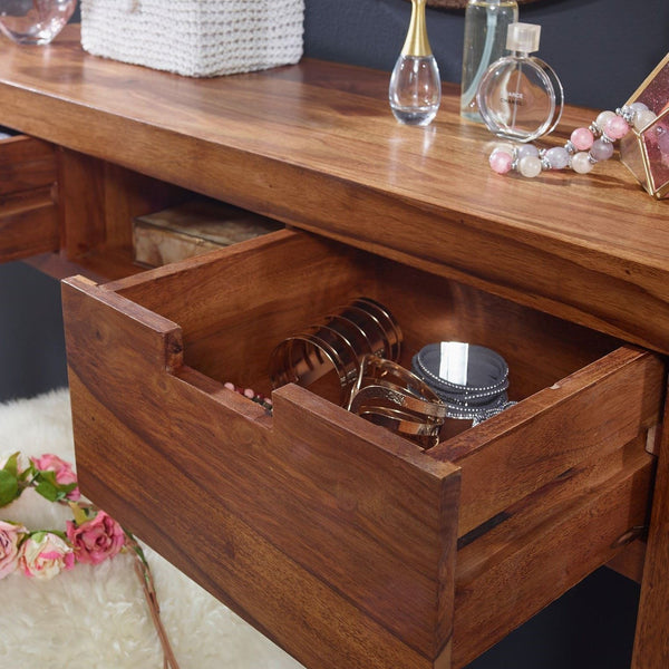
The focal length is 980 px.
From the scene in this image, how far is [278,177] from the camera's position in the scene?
3.06 feet

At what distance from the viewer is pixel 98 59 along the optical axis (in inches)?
55.0

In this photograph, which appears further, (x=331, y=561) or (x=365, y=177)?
(x=365, y=177)

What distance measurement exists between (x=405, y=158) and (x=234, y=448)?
1.17 feet

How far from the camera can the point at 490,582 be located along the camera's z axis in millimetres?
656

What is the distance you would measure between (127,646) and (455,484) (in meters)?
0.84

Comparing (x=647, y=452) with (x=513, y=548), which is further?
(x=647, y=452)

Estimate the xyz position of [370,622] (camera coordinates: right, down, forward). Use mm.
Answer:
(24, 189, 644)

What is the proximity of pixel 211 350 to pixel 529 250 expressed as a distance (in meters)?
0.32

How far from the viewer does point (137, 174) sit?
1326 millimetres

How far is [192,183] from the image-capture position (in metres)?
1.03

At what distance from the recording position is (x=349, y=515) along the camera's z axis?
0.63 meters

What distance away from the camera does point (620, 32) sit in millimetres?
1094

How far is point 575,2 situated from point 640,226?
1.57 feet

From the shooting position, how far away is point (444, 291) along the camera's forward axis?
1071 mm

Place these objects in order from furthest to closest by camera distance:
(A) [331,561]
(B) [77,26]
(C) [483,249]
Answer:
(B) [77,26] → (C) [483,249] → (A) [331,561]

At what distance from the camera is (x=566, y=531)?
2.35ft

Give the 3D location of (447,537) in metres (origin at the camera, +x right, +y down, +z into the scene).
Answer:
(0.07, 0.12, 0.58)

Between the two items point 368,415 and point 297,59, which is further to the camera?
point 297,59

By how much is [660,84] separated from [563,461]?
1.26 ft

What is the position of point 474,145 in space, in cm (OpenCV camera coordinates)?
(14, -19, 99)

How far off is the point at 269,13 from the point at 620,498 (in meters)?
0.87

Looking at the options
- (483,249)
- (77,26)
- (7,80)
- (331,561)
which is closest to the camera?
(331,561)
